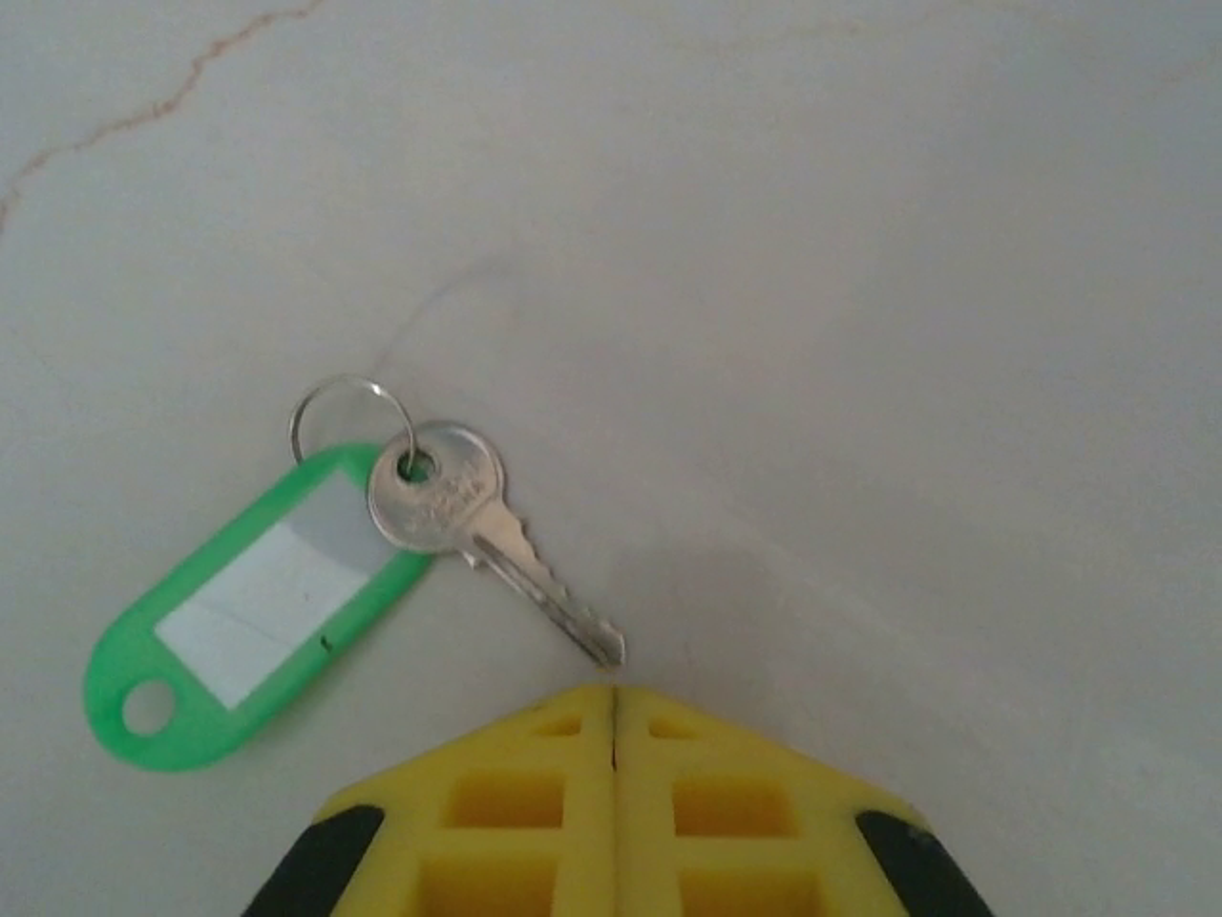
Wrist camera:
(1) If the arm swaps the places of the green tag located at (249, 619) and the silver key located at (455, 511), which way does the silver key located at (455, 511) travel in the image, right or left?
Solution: left
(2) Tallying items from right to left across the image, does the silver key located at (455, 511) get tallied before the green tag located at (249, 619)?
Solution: yes
